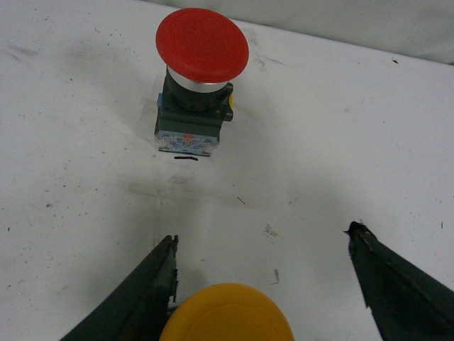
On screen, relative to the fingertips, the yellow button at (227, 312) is lower.
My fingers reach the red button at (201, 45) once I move 1.8 centimeters left, 5.8 centimeters up and 4.8 centimeters forward.
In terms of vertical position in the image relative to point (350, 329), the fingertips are further up.
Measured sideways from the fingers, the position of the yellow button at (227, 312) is 0.8 centimeters left.
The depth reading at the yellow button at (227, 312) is 7.3 centimeters.
